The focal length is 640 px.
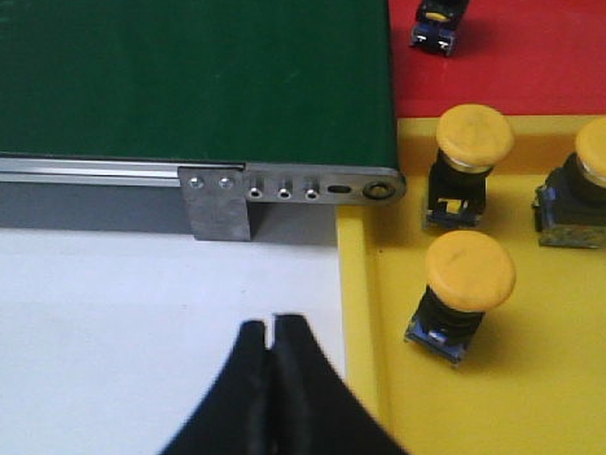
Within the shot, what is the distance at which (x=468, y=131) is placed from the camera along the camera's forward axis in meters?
0.317

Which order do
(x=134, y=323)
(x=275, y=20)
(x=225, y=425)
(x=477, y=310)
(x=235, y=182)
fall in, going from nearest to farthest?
1. (x=225, y=425)
2. (x=477, y=310)
3. (x=235, y=182)
4. (x=134, y=323)
5. (x=275, y=20)

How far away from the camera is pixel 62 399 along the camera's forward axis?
0.324 meters

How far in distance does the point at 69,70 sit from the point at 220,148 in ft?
0.337

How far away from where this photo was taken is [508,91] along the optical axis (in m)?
0.437

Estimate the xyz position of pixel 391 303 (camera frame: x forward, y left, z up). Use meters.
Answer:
(0.351, -0.048, -0.041)

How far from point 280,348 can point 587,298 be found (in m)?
0.299

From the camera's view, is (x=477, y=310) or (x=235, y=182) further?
(x=235, y=182)

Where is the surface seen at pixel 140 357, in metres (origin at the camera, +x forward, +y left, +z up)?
(0.336, 0.086, -0.068)

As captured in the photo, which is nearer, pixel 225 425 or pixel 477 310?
pixel 225 425

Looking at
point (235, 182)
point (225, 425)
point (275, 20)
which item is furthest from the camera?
point (275, 20)

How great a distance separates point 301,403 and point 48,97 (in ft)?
0.981

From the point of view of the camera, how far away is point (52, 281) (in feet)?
1.171

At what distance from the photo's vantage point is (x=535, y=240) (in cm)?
37.3

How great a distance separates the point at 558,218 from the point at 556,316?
0.052m

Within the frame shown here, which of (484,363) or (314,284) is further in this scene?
(314,284)

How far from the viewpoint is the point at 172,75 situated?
0.344 m

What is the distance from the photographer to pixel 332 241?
0.375 m

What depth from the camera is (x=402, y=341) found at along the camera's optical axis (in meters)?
0.340

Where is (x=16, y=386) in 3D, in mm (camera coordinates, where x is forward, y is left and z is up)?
(326, 147, -81)

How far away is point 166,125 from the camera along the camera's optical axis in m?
0.326

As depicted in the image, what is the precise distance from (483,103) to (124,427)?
0.289m

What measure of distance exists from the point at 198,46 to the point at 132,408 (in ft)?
0.652
